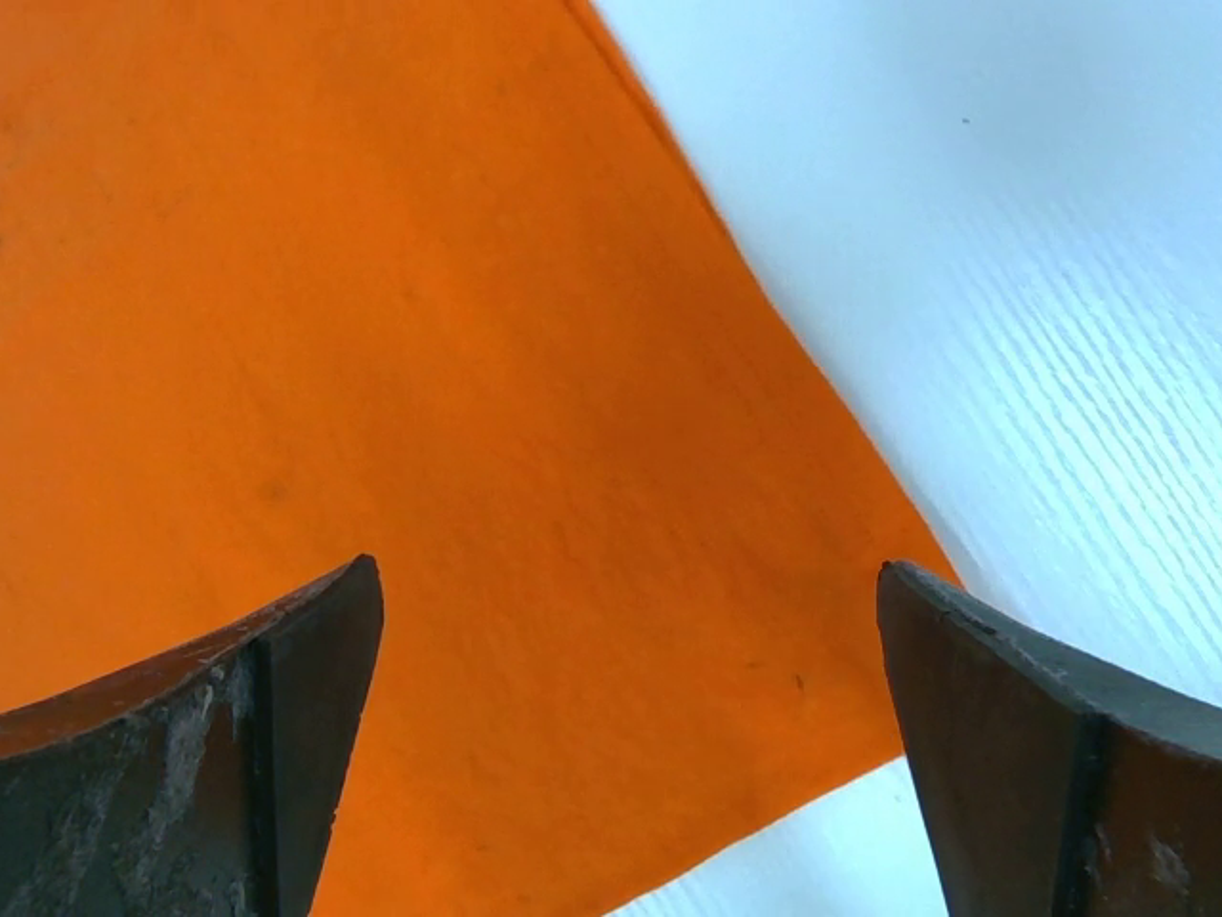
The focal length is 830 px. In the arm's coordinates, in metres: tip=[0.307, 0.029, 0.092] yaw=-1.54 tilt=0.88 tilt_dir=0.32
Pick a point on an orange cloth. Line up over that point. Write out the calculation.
Orange cloth: pixel (302, 304)
Spot straight below the gripper: (723, 530)
Gap right in the image ≈ -0.132 m
Gap up in the image ≈ 0.064 m
Image right, in the arm's axes = (cos(yaw), sin(yaw)) = (cos(-1.54), sin(-1.54)) = (0.031, -1.000)
Image up, in the arm's axes = (-sin(yaw), cos(yaw)) = (1.000, 0.031)
Move = gap right * image right + gap up * image up = -0.132 * (0.031, -1.000) + 0.064 * (1.000, 0.031) = (0.060, 0.134) m
New position = tip + move = (0.307, 0.029) + (0.060, 0.134) = (0.367, 0.163) m
Distance to move = sqrt(0.060^2 + 0.134^2) = 0.147 m
Already lined up (within 0.02 m)? 0.147 >= 0.02, so no
